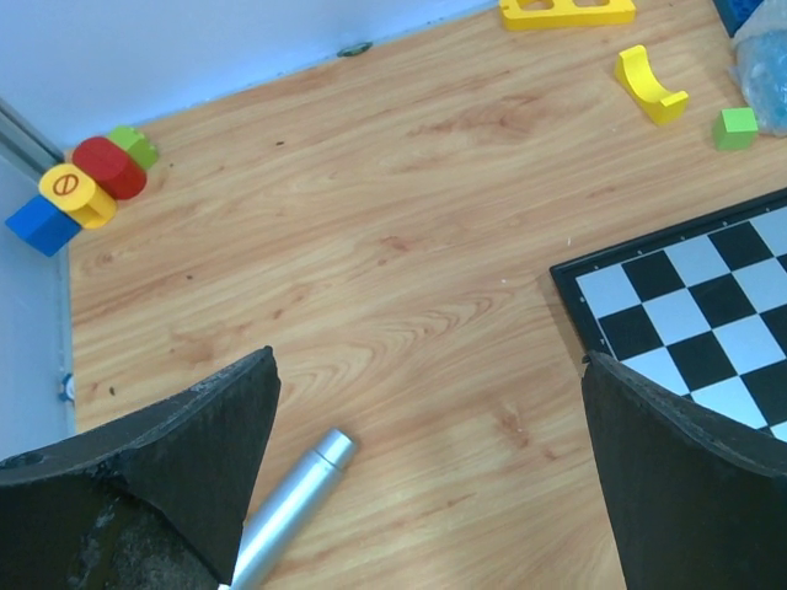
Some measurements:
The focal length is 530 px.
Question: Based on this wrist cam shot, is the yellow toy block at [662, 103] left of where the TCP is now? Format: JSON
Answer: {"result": false}

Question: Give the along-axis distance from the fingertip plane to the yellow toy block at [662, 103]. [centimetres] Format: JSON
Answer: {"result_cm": 34.1}

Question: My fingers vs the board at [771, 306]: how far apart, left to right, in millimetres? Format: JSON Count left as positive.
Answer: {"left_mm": -240}

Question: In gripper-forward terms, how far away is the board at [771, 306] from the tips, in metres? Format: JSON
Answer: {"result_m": 0.152}

